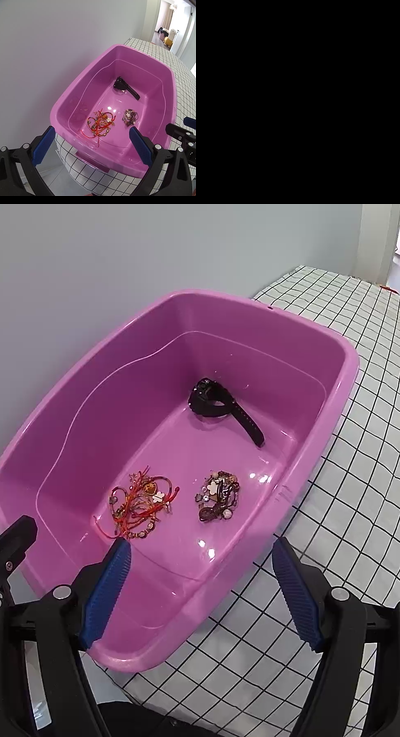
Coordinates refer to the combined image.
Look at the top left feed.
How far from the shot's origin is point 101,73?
29.9 centimetres

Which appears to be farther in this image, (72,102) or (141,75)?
(141,75)

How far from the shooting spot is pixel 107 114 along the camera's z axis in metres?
0.353

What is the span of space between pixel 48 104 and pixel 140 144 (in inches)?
9.93

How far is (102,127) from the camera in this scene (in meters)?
0.323

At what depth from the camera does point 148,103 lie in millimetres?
371

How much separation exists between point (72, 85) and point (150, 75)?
302 mm

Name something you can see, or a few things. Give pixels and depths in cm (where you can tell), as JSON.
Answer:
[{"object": "stuffed alpaca", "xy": [169, 38]}, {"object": "plain white wall", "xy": [31, 52], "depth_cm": 12.8}, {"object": "checked tablecloth", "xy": [186, 84]}, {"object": "black wristwatch", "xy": [125, 87], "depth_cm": 39.1}, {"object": "pink plastic tub", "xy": [172, 84]}]

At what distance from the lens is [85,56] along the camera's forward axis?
0.298 meters

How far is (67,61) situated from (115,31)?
0.350 meters

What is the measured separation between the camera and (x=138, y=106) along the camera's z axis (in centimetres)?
37.3

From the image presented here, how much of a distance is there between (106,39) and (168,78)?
1.011 ft

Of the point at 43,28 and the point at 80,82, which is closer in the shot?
the point at 43,28

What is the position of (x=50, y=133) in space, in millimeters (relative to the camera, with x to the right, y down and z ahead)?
(-53, 39, 89)

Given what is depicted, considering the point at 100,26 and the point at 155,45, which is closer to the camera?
the point at 100,26

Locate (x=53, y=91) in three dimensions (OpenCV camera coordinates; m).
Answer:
(-0.127, -0.018, 0.239)

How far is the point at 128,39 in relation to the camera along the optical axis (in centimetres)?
71.8

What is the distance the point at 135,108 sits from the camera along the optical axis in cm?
36.9
